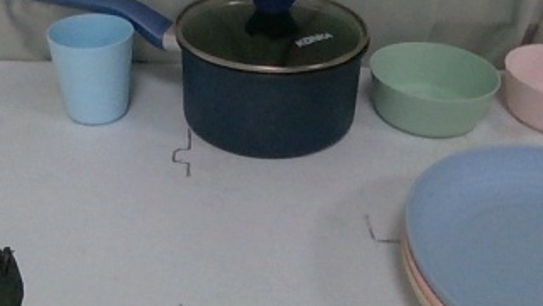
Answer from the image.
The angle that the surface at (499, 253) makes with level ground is 4°.
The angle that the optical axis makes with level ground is 34°.
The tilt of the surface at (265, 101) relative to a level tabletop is 85°.
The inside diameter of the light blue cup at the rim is 6.9 centimetres.
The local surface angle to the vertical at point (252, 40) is 84°.
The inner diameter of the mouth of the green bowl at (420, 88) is 11.1 centimetres.
